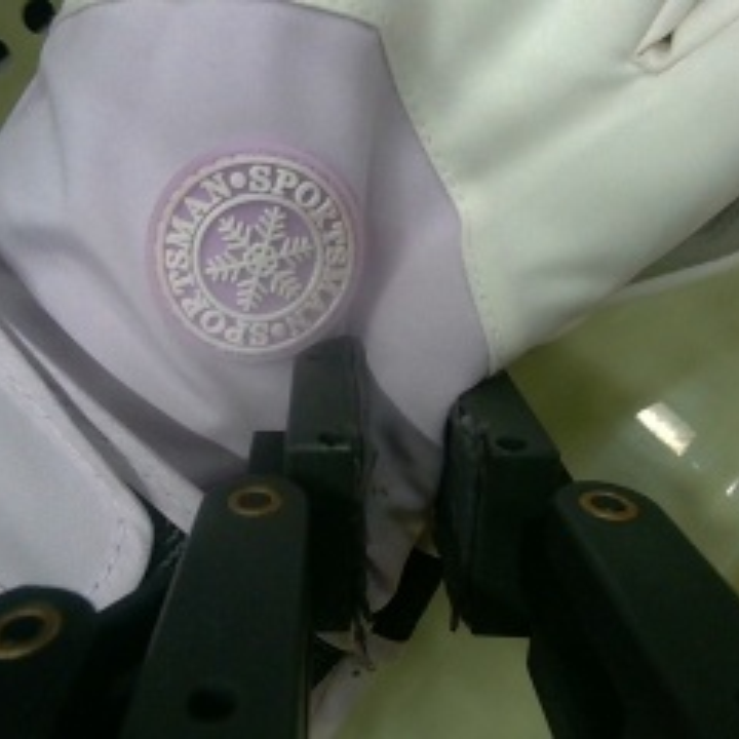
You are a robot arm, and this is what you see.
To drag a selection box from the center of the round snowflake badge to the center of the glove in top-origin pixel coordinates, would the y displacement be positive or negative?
negative
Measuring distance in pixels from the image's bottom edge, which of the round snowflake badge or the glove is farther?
the glove
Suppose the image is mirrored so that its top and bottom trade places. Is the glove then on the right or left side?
right
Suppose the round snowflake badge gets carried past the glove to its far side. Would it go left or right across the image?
right
